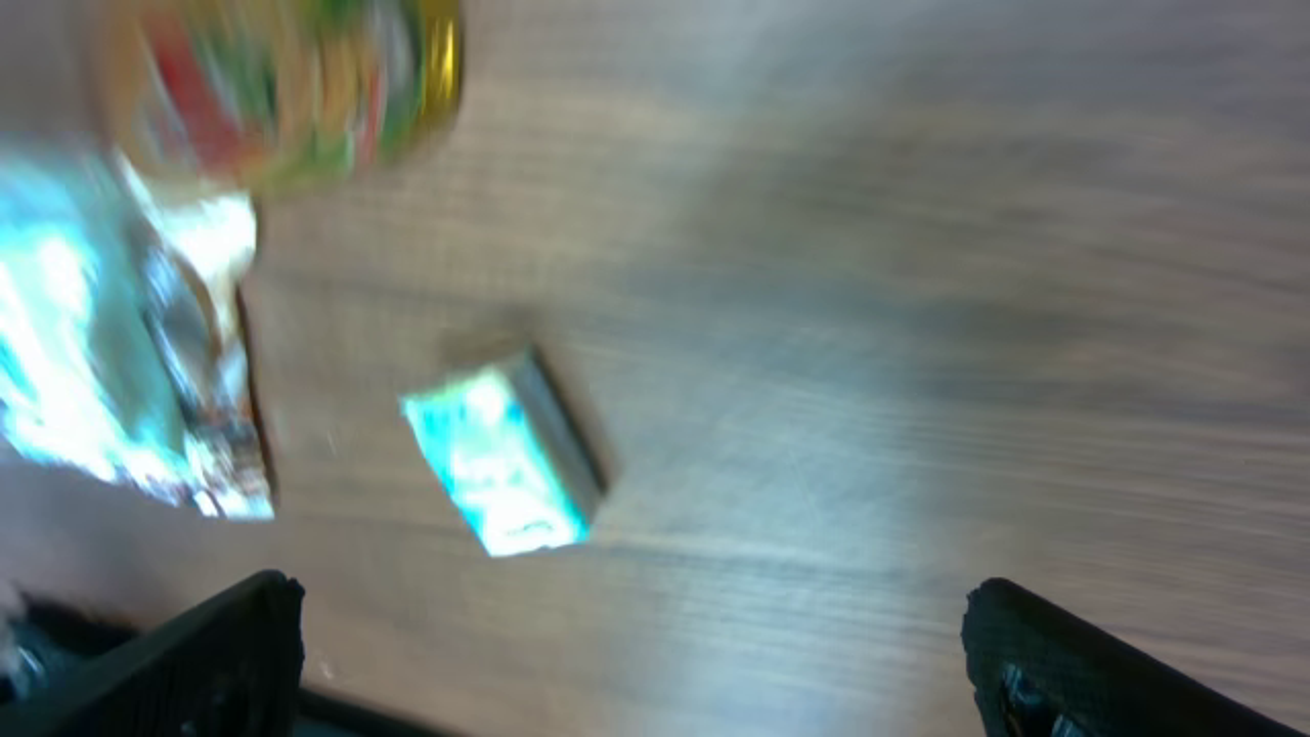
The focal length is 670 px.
The physical width of the small teal box @ (502, 475) comes out to 5.7 centimetres.
Judging from the image, the small teal box @ (502, 475) is about 8.2 centimetres long.
